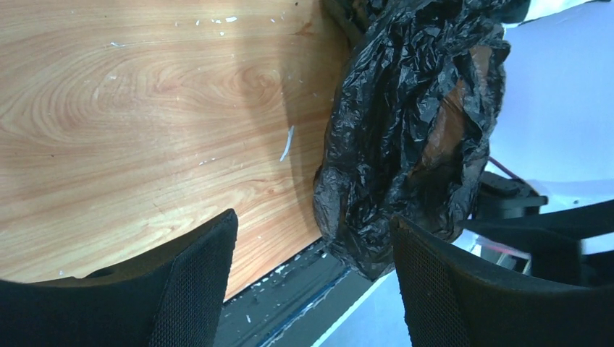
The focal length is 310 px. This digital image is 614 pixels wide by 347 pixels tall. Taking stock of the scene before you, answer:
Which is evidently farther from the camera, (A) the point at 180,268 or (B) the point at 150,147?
(B) the point at 150,147

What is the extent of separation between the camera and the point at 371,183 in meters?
0.264

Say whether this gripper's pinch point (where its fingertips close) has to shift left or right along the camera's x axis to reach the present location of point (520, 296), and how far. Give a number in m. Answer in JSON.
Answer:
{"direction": "right", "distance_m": 0.037}

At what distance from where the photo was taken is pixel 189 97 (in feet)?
0.681

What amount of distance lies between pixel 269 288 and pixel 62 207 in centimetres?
17.9

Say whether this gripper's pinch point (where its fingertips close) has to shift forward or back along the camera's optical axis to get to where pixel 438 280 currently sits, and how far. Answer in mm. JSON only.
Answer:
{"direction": "back", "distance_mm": 60}

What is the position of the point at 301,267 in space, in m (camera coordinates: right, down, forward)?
(-0.011, 0.093, 0.319)

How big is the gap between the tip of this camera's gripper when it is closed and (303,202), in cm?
15.7

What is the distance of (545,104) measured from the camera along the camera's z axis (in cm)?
63.5

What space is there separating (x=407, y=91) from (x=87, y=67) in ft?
0.705

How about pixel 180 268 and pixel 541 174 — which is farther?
pixel 541 174

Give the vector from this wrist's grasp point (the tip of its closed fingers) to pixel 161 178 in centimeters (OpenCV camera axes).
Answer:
(-9.8, -1.8, 5.3)

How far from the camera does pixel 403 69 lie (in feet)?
0.795

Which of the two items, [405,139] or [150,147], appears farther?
[405,139]

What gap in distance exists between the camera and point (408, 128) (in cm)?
25.9

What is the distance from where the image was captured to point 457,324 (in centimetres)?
7.8

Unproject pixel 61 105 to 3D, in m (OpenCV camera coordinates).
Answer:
(-0.130, -0.037, 0.160)

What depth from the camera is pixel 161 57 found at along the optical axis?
0.191 meters

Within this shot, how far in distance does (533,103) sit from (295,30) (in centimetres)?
61.4

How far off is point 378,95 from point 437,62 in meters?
0.062

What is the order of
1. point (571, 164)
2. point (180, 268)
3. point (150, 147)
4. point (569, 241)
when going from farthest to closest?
point (571, 164) → point (569, 241) → point (150, 147) → point (180, 268)

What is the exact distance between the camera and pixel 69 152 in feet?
0.543

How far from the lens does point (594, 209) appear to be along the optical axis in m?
0.235

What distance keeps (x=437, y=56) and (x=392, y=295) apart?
1.190ft

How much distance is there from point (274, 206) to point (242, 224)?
0.034 meters

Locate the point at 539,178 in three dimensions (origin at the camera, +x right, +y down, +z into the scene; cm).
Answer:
(50.7, 0.5, 69.2)

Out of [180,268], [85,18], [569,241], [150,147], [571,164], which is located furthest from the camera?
[571,164]
